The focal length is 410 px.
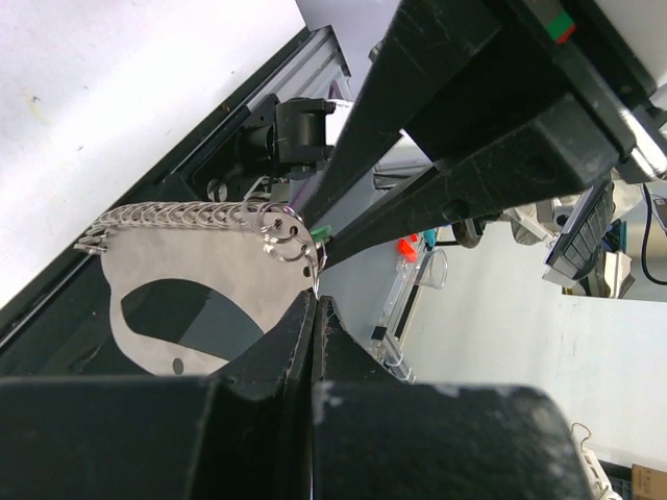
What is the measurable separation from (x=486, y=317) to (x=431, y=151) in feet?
8.520

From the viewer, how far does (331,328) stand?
10.7 cm

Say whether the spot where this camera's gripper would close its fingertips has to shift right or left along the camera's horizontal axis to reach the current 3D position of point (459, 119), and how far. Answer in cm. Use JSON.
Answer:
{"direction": "right", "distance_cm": 4.2}

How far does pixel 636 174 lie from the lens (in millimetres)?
104

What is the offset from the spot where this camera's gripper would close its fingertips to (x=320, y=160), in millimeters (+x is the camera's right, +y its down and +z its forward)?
(-7, -118, 291)

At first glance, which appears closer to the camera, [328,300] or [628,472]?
[328,300]

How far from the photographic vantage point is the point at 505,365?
2.281 metres

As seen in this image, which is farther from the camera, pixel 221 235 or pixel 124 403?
pixel 221 235

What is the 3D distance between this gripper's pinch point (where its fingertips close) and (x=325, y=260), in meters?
0.023

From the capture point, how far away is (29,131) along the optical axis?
0.344m

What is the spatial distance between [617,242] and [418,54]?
3171 mm

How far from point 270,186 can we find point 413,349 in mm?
2195

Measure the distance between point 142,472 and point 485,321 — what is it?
2.682 m

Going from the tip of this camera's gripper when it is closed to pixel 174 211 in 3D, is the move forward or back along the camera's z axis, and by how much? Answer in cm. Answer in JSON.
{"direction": "forward", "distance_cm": 3.7}

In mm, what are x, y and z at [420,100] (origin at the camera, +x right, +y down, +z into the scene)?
(24, -42, 112)

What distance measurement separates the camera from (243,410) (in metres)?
0.042

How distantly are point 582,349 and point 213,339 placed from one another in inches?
89.60

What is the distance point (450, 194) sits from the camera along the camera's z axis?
0.416ft

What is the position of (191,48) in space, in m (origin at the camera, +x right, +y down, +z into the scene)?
(-0.163, -0.240, 0.472)

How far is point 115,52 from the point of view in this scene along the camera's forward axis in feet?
1.316

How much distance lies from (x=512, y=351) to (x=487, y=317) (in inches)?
10.64

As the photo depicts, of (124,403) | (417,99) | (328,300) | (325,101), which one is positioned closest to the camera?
(124,403)

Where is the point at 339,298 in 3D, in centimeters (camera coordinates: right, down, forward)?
(1.4, 7.8, 73.6)

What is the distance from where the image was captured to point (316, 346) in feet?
0.312

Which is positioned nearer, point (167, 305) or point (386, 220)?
point (386, 220)

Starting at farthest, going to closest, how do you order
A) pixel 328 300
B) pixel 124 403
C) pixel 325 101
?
pixel 325 101 > pixel 328 300 > pixel 124 403

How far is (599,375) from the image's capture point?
2058mm
